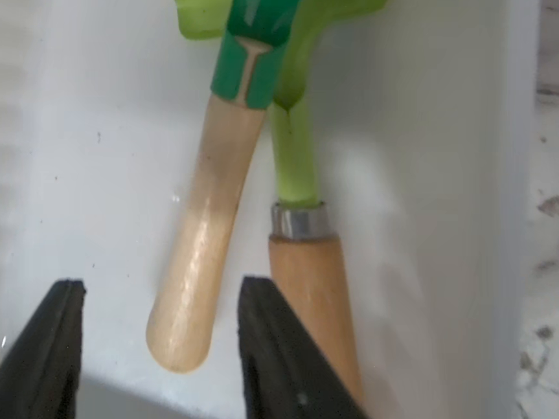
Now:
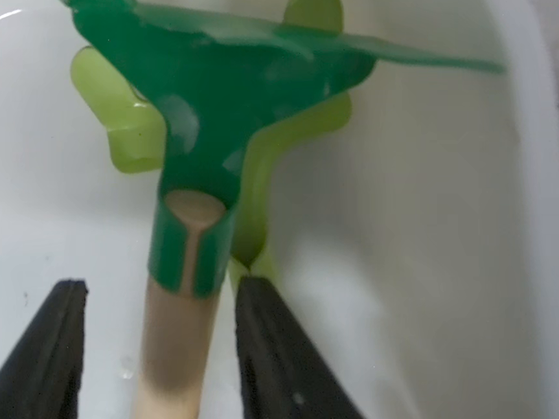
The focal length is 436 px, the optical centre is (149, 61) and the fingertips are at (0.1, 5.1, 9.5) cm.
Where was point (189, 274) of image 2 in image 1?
[244, 88]
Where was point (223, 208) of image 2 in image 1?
[275, 46]
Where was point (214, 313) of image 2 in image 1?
[256, 129]
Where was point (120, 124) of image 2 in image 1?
[191, 0]
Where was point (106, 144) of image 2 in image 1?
[176, 19]
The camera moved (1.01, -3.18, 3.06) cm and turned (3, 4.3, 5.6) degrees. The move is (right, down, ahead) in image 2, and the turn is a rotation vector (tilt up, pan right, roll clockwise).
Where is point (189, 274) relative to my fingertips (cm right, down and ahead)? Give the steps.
Match in image 1: (244, 88)
Lens distortion: small
Without the rotation = (244, 88) rotated by (-3, -4.3, -5.6) degrees = (214, 103)
Parallax in y = 103 - 274 = -171 px
Pixels from centre = 103 - 61 = 42 px
Depth = (focal length · move down - pixels from centre · move ahead) / parallax = (436 · (-3.18) - 42 · 3.06) / (-171) = (-1386.48 - 128.52) / (-171) = -1515 / (-171) = 8.9 cm
Right of the camera ≈ 0.8 cm
Down from the camera ≈ 4.1 cm
From the fingertips = (right, down, depth) - fingertips = (0.8, 4.1, 8.9) - (0.1, 5.1, 9.5) = (0.7, -1.0, -0.6) cm
Is that point where the fingertips would close? maybe
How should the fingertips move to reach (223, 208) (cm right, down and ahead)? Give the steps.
Match in image 1: (275, 46)
Lens distortion: small
Without the rotation = (275, 46) rotated by (-3, -4.3, -5.6) degrees = (239, 58)
Parallax in y = 58 - 208 = -150 px
Pixels from centre = 58 - 61 = -3 px
Depth = (focal length · move down - pixels from centre · move ahead) / parallax = (436 · (-3.18) - (-3) · 3.06) / (-150) = (-1386.48 - (-9.18)) / (-150) = -1377.3 / (-150) = 9.2 cm
Right of the camera ≈ 1.6 cm
Down from the camera ≈ 2.9 cm
From the fingertips = (right, down, depth) - fingertips = (1.6, 2.9, 9.2) - (0.1, 5.1, 9.5) = (1.5, -2.2, -0.3) cm
Is that point where the fingertips would close? no
